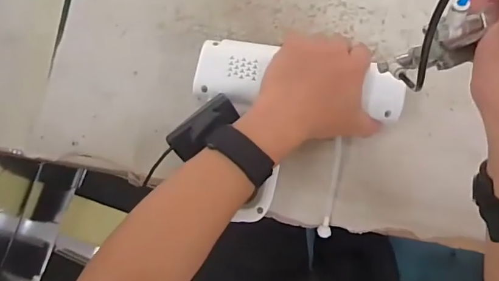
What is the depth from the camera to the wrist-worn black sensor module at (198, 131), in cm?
39.0
